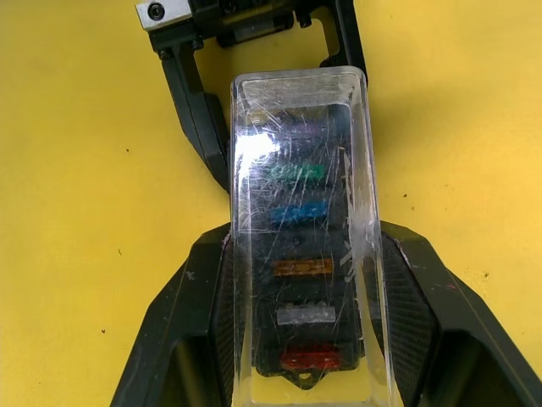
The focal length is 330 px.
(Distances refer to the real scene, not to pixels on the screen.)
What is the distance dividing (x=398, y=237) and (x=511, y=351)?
0.101 feet

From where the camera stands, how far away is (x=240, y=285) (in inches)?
3.43

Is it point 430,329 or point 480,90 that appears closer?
point 430,329

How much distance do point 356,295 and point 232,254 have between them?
3.4 centimetres

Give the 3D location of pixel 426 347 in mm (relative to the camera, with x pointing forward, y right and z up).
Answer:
(61, 28, -27)

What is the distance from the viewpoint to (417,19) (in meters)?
0.159

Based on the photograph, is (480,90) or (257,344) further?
(480,90)

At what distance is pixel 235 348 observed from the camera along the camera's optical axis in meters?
0.085

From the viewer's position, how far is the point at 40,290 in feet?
0.495

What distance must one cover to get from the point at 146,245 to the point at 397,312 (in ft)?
0.378

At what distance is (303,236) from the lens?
0.089 metres

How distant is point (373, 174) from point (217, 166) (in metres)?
0.072

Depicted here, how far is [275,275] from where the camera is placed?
0.289ft

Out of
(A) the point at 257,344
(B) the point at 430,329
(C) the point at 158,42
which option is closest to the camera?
(B) the point at 430,329

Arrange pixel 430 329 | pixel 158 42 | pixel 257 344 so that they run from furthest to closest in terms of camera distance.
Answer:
pixel 158 42 → pixel 257 344 → pixel 430 329

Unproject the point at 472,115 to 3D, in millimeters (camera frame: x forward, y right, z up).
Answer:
(154, 92, 40)

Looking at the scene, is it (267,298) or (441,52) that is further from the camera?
(441,52)

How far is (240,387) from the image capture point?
8.5cm

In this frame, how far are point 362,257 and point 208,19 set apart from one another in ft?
0.347

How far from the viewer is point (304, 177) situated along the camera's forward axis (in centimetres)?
9.2

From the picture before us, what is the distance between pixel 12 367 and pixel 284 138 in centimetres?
16.0

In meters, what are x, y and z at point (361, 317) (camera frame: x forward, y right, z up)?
(0.085, 0.022, -0.029)

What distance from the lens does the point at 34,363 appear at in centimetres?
14.7
